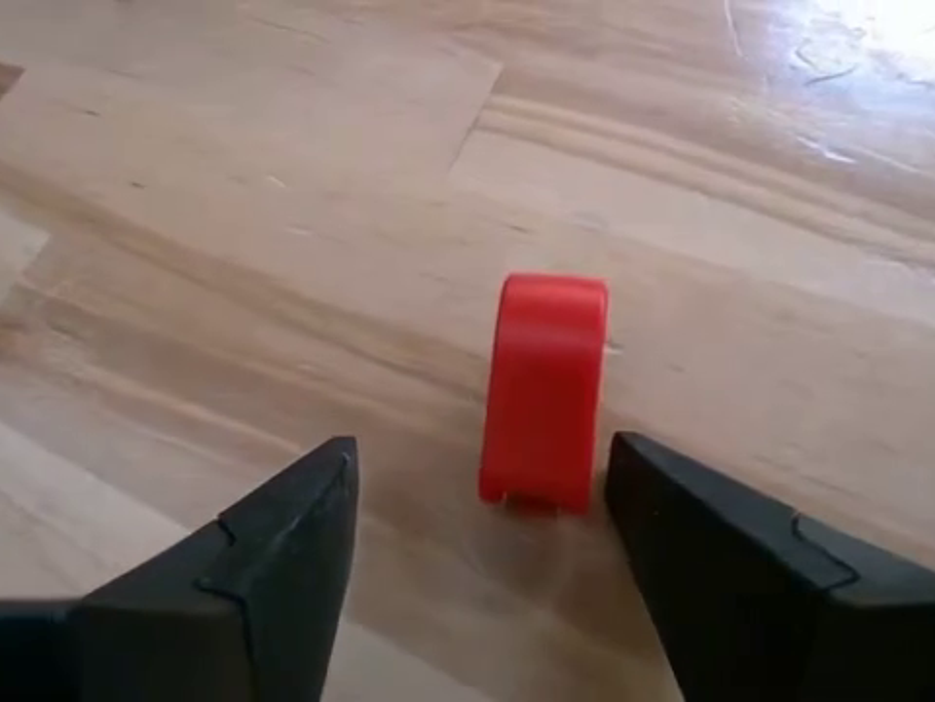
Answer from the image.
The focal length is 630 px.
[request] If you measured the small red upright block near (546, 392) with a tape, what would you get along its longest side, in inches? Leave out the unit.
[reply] 1.5
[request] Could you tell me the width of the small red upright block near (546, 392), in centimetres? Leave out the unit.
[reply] 1.6
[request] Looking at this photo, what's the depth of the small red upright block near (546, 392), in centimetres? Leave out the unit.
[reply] 9.2
